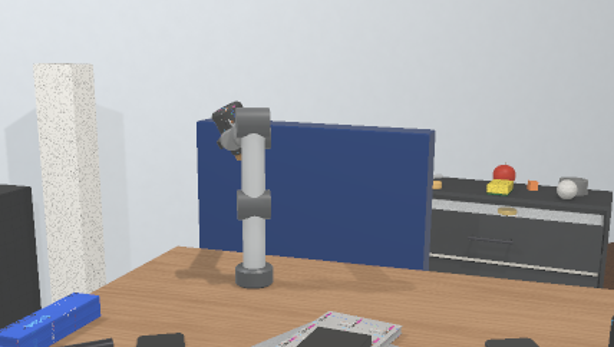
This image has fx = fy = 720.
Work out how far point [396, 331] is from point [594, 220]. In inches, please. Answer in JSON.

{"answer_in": 59}

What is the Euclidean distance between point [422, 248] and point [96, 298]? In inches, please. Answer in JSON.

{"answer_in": 47}

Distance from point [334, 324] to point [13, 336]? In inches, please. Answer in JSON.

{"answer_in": 18}

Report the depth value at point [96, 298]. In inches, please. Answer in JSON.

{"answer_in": 47}

